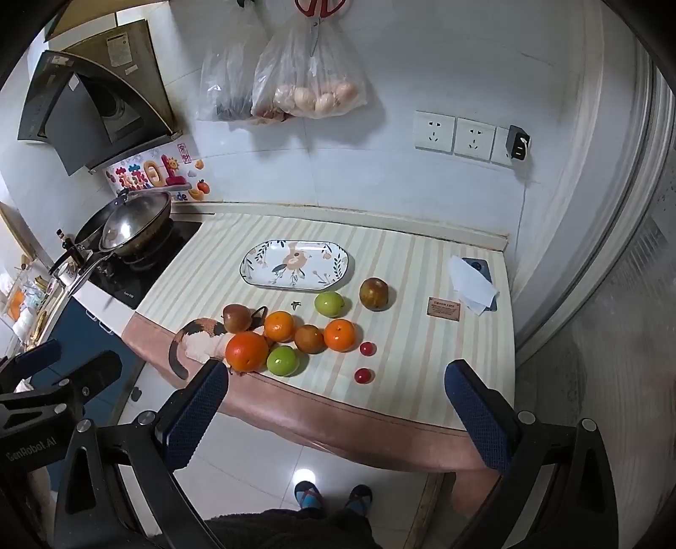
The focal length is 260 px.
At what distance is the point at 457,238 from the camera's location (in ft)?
2.144

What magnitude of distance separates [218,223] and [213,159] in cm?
23.1

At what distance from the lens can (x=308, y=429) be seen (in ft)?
1.336

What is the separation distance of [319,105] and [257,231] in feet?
1.473

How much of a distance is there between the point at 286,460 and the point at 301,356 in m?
0.840

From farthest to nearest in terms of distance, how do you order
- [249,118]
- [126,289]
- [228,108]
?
1. [126,289]
2. [249,118]
3. [228,108]

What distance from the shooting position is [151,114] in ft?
1.546

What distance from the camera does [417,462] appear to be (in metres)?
0.349

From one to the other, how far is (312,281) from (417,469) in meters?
0.464

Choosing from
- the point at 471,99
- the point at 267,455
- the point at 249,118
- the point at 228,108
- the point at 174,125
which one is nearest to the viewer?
the point at 471,99

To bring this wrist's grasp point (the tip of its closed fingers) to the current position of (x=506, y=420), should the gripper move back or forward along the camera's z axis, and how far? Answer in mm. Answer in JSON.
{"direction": "back", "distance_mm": 63}

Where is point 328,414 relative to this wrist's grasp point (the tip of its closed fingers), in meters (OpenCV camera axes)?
(-0.014, 0.189, 0.292)

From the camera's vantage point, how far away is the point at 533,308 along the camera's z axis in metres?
0.561

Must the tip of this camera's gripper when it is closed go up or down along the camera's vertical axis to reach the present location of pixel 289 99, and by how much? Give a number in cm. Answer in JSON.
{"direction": "up", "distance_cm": 41.2}

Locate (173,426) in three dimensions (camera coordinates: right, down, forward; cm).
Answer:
(-5.5, 4.8, 6.7)

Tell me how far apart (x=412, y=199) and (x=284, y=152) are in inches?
14.12

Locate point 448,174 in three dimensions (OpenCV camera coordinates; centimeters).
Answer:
(26.5, -26.5, 53.4)

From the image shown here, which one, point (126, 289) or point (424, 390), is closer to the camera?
point (424, 390)

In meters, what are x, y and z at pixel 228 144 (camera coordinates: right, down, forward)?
(-0.316, -0.419, 0.638)

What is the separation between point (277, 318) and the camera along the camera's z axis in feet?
1.660

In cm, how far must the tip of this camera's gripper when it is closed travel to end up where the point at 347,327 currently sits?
35.4

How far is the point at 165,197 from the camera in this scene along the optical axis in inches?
28.42

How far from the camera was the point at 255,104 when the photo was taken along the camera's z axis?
0.409 m

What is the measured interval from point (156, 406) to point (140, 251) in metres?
1.042

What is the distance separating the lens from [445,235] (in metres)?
0.661

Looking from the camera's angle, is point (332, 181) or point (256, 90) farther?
point (332, 181)

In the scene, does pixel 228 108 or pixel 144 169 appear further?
pixel 144 169
